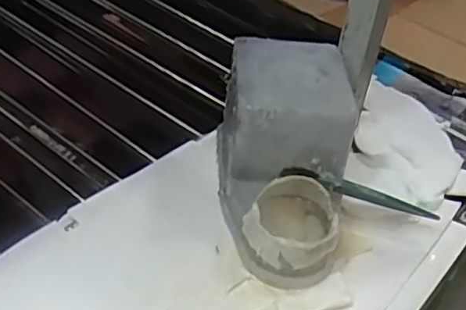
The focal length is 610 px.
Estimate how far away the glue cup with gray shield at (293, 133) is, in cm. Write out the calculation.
Edge pixels: (307, 41), (265, 283)
Physical span: about 21.0 cm
Span in the image = sqrt((307 - 265)^2 + (283 - 41)^2) = 246 px
Depth = focal length * physical span / span in the image = 610 * 21.0 / 246 = 52.1 cm
